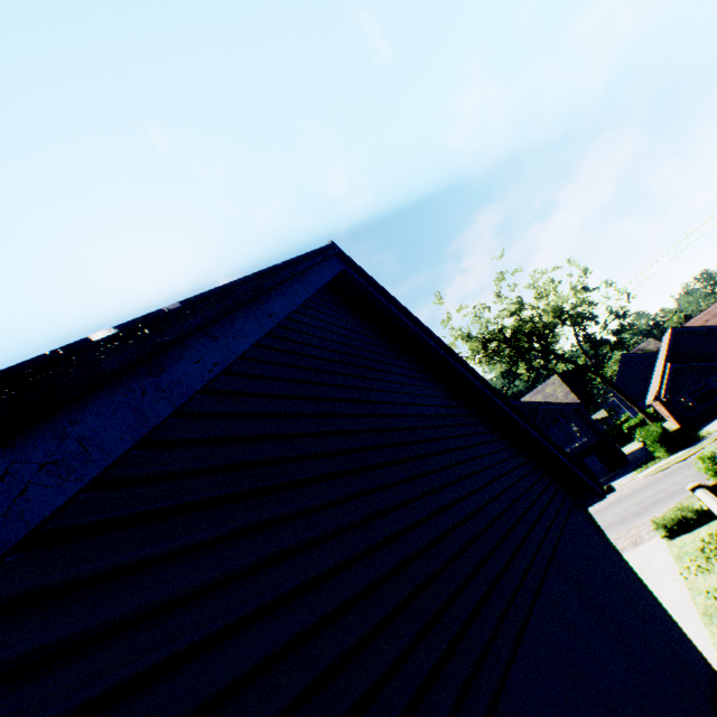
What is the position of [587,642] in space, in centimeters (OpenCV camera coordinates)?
(205, 255, 321)

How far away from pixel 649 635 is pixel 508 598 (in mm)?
3436

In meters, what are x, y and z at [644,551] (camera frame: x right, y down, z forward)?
(10.49, 7.08, 13.14)

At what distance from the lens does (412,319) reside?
203 inches

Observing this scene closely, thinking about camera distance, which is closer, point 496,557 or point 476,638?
point 476,638

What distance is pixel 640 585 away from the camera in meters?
5.88

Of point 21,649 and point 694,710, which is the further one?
point 694,710

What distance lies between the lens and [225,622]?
1.32 m

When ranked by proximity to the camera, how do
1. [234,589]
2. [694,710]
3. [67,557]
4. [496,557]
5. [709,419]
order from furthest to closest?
[709,419], [694,710], [496,557], [234,589], [67,557]

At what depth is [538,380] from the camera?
7156 cm

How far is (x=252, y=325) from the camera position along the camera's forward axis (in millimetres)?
2041

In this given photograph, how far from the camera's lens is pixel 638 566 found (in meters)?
12.3

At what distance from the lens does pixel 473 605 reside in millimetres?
2414

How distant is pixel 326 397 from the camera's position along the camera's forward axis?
9.56 feet

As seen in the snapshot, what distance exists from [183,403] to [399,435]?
2.34m

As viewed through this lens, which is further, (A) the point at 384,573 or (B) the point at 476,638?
(B) the point at 476,638

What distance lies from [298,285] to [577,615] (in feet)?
13.3

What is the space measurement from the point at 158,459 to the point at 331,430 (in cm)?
127

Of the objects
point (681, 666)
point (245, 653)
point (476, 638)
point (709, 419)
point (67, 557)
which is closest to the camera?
point (67, 557)

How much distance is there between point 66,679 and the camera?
962mm

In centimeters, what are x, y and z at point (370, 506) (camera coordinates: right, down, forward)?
(8, 98, 236)

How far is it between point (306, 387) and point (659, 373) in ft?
143

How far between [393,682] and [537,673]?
144 centimetres
